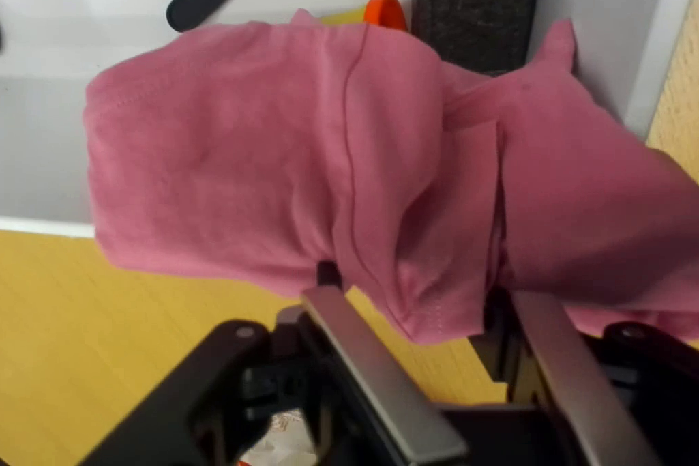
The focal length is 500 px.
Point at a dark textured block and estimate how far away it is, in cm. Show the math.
Pixel: (477, 16)
Opposite edges: (412, 25), (532, 25)
Apparent size = 532 - 412 = 120 px
Physical size: about 5.4 cm
Depth = focal length * physical size / apparent size = 500 * 5.4 / 120 = 22.5 cm
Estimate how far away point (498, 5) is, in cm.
22.4
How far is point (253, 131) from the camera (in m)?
0.159
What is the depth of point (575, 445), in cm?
7.8
